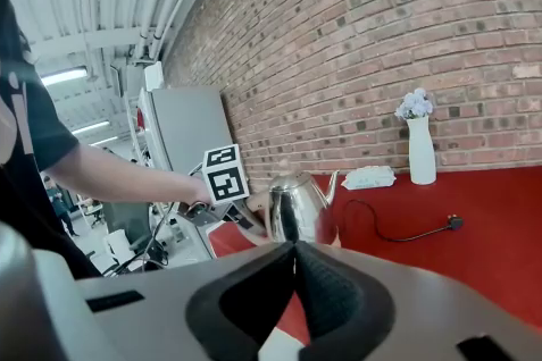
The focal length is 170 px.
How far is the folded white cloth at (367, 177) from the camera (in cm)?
68.3
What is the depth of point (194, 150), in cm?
107.8
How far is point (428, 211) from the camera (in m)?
0.396
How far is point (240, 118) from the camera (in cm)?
126.6
